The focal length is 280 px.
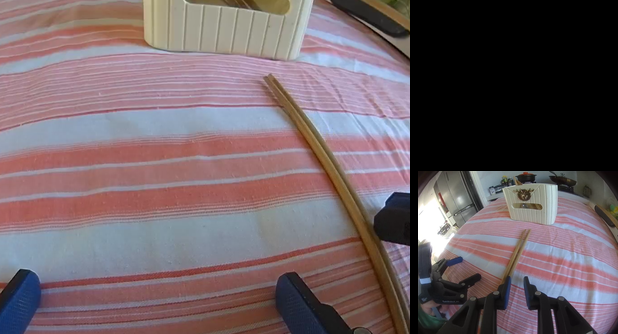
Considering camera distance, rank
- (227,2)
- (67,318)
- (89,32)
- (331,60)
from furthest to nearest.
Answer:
1. (331,60)
2. (89,32)
3. (227,2)
4. (67,318)

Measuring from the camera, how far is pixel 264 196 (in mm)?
142

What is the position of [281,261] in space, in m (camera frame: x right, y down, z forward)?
(0.036, 0.042, 0.119)

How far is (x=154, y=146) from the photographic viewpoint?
0.505ft

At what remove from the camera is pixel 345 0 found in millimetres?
535

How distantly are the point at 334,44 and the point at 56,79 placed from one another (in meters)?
0.35

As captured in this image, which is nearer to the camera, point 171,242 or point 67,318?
point 67,318

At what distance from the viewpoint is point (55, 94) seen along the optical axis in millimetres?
177

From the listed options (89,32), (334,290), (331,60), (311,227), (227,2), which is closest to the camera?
(334,290)

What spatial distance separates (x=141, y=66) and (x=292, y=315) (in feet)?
0.66

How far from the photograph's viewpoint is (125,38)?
0.25 metres

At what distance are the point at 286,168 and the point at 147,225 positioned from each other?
0.09m

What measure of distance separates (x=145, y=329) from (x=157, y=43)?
229 millimetres

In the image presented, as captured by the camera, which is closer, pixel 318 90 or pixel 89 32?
pixel 318 90

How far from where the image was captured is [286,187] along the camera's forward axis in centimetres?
14.9

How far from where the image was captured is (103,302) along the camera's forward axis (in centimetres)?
9.4

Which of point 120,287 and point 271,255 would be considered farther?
point 271,255

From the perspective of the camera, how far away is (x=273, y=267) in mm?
117

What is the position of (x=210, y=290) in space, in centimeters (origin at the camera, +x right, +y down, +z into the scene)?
(0.3, 5.0, 10.6)

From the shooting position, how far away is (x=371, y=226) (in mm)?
138

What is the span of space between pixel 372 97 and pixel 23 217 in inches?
12.54

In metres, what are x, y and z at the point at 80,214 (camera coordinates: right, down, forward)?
(-0.057, 0.022, 0.118)

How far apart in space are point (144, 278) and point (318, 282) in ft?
0.26
